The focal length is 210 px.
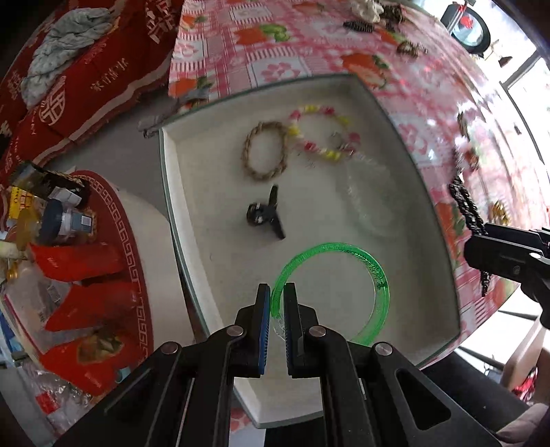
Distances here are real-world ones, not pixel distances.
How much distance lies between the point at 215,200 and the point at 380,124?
0.174m

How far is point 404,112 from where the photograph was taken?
0.641 ft

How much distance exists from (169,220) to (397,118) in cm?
26.2

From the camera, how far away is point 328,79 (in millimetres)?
169

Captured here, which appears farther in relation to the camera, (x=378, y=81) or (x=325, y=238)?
(x=378, y=81)

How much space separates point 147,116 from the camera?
0.783 m

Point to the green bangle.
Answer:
[378, 275]

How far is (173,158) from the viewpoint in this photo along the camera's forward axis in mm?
178

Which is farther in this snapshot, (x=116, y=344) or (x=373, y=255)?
(x=116, y=344)

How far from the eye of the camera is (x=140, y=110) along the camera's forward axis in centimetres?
78.5

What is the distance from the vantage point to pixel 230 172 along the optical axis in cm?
18.3

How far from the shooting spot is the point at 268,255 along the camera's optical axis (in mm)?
173

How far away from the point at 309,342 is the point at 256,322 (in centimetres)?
2.5

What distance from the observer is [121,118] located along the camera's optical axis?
2.575 feet

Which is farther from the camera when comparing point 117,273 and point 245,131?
point 117,273

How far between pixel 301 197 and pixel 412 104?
0.211 meters

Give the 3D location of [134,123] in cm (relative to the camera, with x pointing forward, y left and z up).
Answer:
(78.3, 71.9, 56.4)

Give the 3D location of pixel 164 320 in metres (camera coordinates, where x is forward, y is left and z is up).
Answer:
(0.410, 0.258, -0.196)
